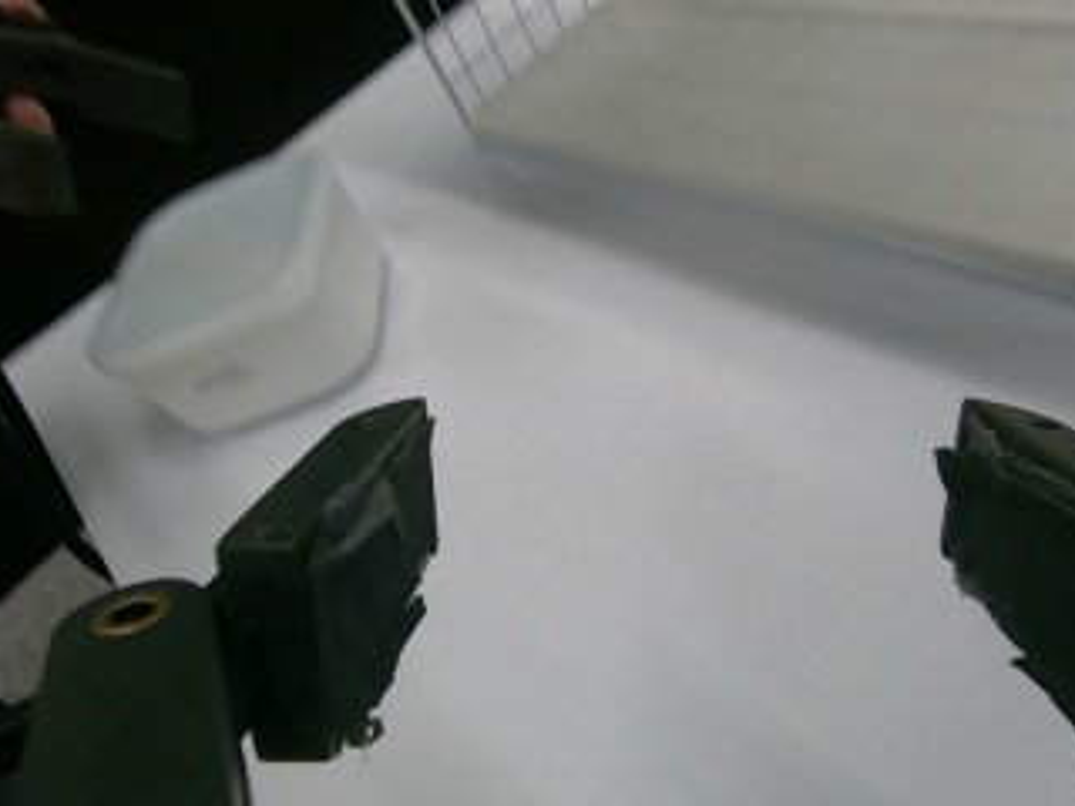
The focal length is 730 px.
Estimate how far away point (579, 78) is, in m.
0.418
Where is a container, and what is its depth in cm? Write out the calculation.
Position in the image: (243, 310)
Endpoints: (103, 371), (373, 236)
Apparent span = sqrt((373 - 103)**2 + (371 - 236)**2) = 302 px
Actual span ~ 13.2 cm
Depth = focal length * actual span / apparent span = 730 * 13.2 / 302 = 31.9 cm
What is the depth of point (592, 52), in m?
0.433
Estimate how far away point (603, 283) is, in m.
0.326
